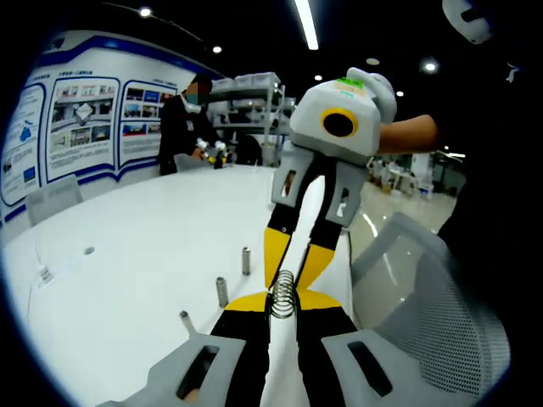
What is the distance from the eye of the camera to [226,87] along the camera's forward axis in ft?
7.051

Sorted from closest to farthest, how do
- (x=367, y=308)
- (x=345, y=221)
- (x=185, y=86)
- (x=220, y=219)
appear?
(x=345, y=221) < (x=367, y=308) < (x=220, y=219) < (x=185, y=86)

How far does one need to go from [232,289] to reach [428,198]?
19.409 ft

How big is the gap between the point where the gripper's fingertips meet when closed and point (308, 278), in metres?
0.025

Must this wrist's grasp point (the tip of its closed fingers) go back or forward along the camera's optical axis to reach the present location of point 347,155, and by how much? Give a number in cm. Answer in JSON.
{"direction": "forward", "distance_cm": 2.7}

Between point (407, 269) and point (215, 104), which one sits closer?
point (407, 269)

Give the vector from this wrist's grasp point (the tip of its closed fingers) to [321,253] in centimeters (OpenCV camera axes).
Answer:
(3.1, -2.3, 1.6)

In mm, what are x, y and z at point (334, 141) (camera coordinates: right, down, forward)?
(46, -53, 130)

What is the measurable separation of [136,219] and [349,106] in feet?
2.089

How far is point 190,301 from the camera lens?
0.780 feet

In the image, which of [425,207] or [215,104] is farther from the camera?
[425,207]

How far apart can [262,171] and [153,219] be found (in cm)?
105.9

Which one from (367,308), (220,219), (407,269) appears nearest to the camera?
(407,269)

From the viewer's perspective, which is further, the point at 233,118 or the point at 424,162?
the point at 424,162

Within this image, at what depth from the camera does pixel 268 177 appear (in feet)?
4.032

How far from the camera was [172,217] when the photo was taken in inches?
20.13

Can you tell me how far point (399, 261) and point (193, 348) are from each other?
32.0cm

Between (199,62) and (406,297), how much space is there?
3.652m

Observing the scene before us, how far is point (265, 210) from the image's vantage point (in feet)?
2.116

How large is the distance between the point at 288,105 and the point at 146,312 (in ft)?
11.359

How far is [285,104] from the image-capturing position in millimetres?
2930

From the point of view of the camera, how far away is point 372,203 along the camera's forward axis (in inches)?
132.69

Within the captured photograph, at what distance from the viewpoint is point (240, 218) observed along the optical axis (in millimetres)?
565

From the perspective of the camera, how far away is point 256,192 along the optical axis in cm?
86.2

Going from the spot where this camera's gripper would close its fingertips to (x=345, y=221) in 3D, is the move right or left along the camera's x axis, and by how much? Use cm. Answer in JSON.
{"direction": "right", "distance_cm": 5.3}

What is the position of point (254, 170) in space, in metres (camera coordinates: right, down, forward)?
(-0.195, -0.327, 1.523)

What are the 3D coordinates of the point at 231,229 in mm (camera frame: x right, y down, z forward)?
(-127, 60, 489)
